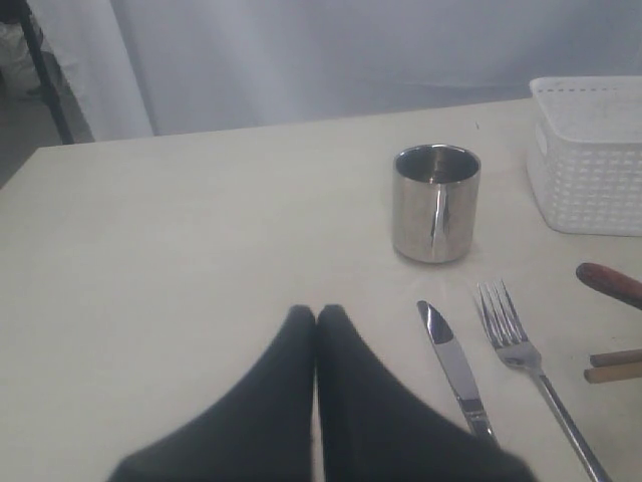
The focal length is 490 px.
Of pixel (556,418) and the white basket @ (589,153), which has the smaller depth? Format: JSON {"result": "pixel (556,418)"}
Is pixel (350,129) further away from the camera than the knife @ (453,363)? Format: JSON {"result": true}
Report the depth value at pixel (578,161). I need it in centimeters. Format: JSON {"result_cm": 39.3}
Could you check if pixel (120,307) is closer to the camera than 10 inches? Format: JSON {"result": false}
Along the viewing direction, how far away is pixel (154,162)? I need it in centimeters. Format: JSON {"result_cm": 63.5}
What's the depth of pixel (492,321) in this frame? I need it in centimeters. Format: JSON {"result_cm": 35.7}
